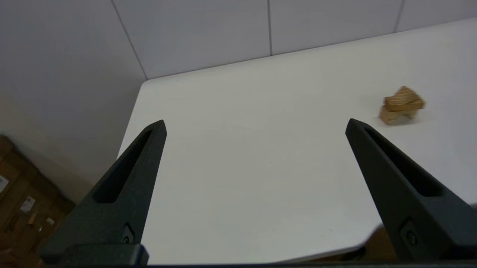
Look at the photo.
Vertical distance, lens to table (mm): 347
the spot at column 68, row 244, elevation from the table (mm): 291
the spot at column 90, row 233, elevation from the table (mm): 290
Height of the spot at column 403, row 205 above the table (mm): 268
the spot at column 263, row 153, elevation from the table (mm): 0
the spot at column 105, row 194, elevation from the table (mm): 284
